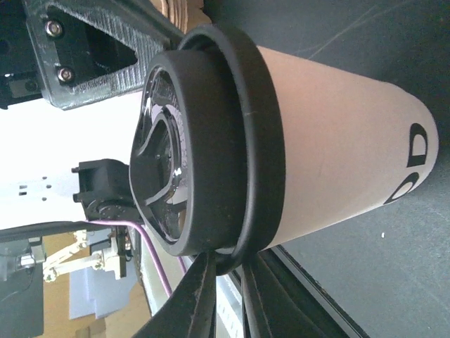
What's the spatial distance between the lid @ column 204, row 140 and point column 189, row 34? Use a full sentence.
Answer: The actual distance between the lid @ column 204, row 140 and point column 189, row 34 is close to 40 mm.
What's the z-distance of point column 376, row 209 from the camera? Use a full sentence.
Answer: In this image, the depth of point column 376, row 209 is roughly 156 mm.
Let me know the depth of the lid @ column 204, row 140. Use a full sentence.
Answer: From the viewpoint of this photo, the lid @ column 204, row 140 is 67 mm away.
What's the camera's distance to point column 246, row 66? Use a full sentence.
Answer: The camera sees point column 246, row 66 at a depth of 69 mm.
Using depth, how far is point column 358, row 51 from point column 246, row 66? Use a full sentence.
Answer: The segment joining point column 358, row 51 and point column 246, row 66 has a length of 123 mm.
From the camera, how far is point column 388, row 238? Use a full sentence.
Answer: Looking through the camera, point column 388, row 238 is about 151 mm away.
